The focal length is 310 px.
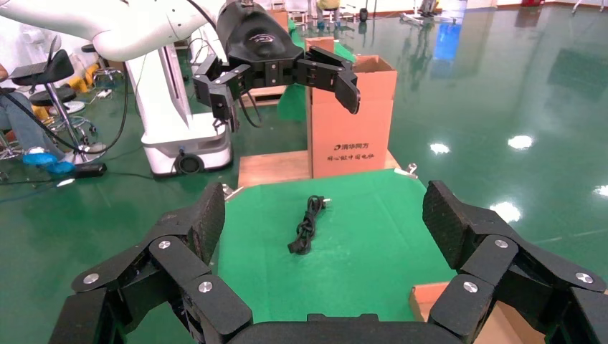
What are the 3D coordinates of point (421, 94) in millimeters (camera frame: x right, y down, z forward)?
(1231, -863, 3312)

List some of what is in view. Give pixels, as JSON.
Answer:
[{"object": "power cord", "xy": [308, 224]}]

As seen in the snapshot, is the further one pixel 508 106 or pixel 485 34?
pixel 485 34

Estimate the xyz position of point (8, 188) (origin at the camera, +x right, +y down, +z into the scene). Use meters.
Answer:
(-2.136, 0.091, 2.228)

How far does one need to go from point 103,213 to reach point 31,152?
27.58 inches

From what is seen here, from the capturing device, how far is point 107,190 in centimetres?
216.6

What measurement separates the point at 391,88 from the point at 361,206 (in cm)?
81.7

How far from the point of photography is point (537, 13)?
6.112m

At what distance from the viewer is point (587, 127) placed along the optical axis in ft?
8.537

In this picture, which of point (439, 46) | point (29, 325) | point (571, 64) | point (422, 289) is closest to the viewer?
point (422, 289)

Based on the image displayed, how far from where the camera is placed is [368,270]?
2.281 ft

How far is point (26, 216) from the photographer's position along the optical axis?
6.462ft

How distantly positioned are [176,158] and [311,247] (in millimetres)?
1696

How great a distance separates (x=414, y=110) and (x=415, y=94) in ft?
1.324

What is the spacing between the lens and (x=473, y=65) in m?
3.990

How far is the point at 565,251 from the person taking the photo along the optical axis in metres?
1.564

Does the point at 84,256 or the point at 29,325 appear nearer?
the point at 29,325

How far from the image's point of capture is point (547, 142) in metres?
2.435
